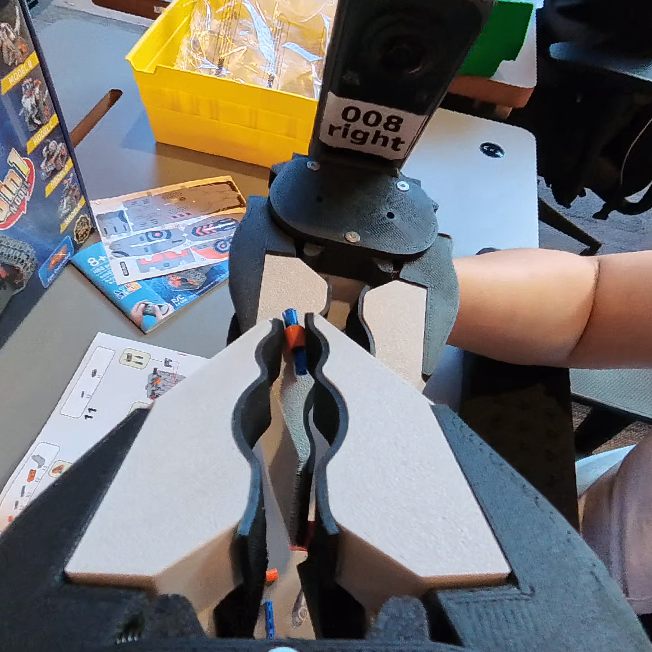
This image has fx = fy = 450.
Between pixel x=165, y=481 and pixel x=611, y=303, which is further from where the shot was taken? pixel x=611, y=303
Say how far pixel x=611, y=303 is from pixel x=465, y=277. [millimetres] Just the number. 125
Can you estimate how far pixel x=165, y=481 is from pixel x=388, y=524 in millimetres? Just the number. 38
What is the true 3D distance from pixel x=551, y=321 to pixel x=531, y=199 in millimetres? Just the number. 297
How far away does pixel x=465, y=277 sit from the point where this was shot in millimetres? Just the number. 370
